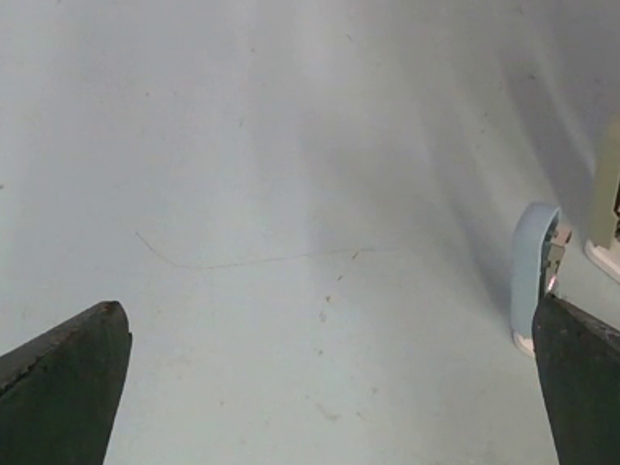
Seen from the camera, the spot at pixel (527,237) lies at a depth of 35.1 centimetres.
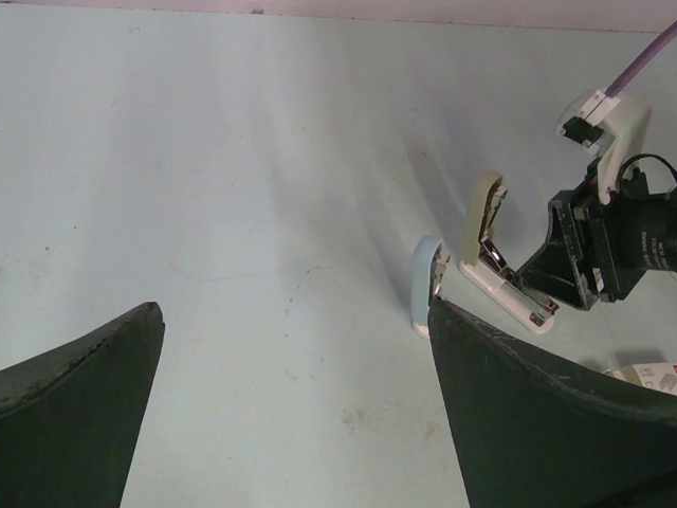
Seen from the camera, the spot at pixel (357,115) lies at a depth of 55.7 centimetres.
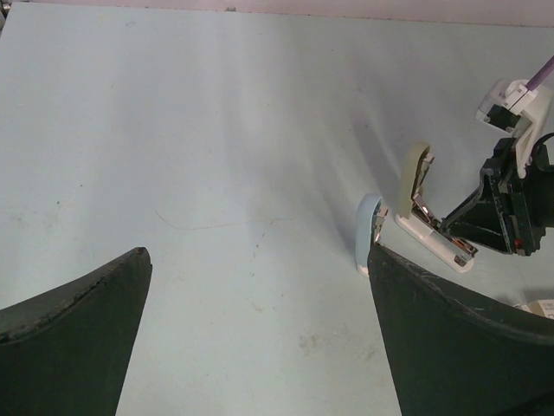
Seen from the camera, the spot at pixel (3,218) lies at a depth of 40.1 centimetres.
